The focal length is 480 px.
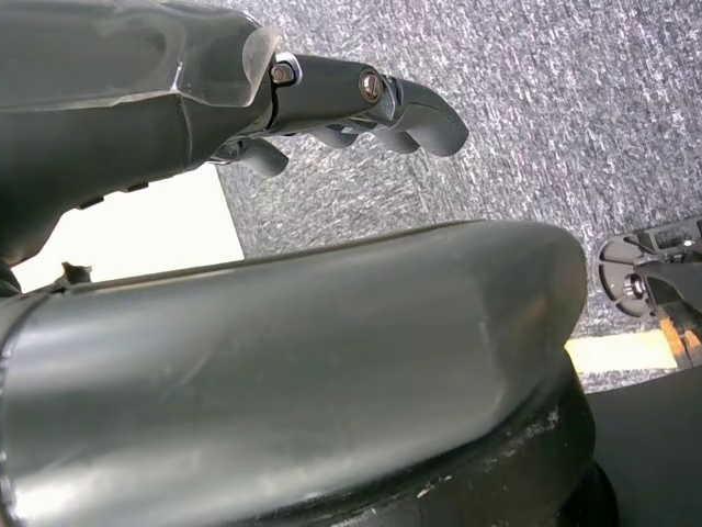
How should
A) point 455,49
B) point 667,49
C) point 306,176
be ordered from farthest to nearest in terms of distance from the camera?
point 306,176
point 455,49
point 667,49

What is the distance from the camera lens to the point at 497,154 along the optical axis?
24.26 inches

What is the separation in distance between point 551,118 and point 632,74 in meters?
0.090

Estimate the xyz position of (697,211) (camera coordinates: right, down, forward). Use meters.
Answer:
(0.343, -0.052, 0.480)

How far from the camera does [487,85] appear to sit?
0.604 meters

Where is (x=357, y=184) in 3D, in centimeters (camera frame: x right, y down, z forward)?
(0.9, -13.1, 79.6)

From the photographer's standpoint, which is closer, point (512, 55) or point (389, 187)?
point (512, 55)

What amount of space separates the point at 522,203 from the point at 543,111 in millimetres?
112

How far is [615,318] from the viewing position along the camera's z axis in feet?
1.841

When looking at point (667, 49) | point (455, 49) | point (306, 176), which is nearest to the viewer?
point (667, 49)

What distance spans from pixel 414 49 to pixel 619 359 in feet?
1.575

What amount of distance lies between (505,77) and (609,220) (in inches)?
8.29

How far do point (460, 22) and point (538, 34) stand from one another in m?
0.106

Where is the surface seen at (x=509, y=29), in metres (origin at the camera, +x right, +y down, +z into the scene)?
(0.188, -0.278, 0.569)

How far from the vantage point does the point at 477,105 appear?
62.0cm

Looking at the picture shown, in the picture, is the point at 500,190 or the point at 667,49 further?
the point at 500,190

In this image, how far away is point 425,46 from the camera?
0.653 m

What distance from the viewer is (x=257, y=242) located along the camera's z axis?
1049mm

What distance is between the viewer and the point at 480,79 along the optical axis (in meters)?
0.608

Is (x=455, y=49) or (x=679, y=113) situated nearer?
(x=679, y=113)

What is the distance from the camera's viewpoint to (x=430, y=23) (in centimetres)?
63.7

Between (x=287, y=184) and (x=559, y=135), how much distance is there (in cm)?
52.0

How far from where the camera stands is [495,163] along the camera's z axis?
24.49 inches
